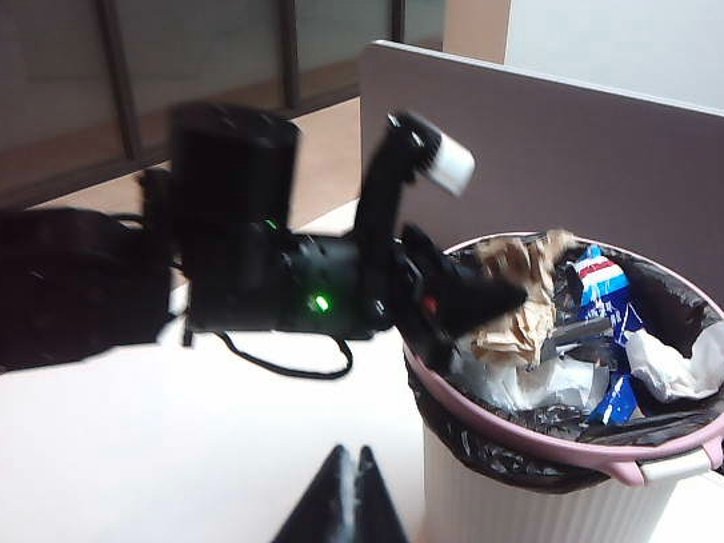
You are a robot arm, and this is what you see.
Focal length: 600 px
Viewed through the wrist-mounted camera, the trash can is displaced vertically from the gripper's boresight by 9.8 in down.
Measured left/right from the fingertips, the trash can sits 2.6 in right.
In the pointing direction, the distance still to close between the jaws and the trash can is 6.8 in.
